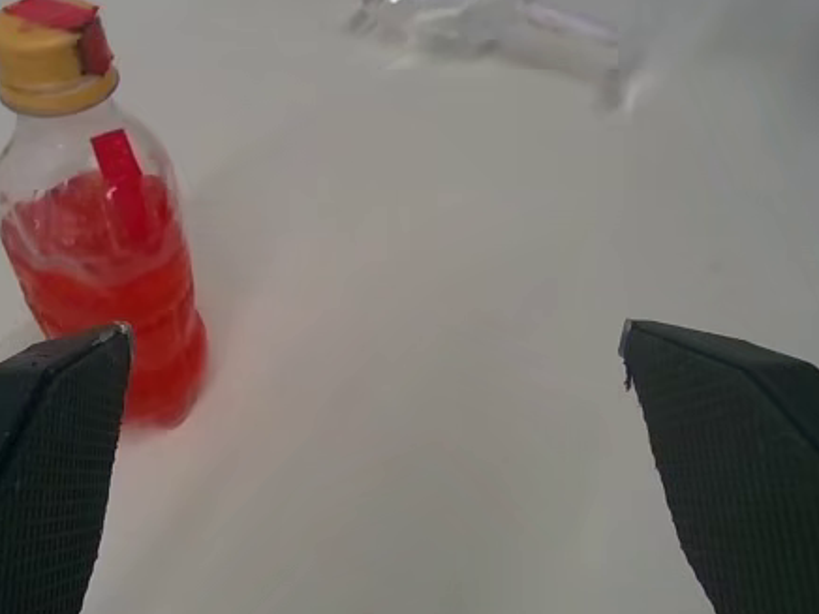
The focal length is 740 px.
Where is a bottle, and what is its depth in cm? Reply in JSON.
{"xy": [85, 209], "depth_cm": 21.0}
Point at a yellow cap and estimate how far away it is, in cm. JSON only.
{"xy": [47, 77], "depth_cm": 17.7}
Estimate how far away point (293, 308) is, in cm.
32.7
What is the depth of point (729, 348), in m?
0.08
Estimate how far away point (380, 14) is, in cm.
50.0
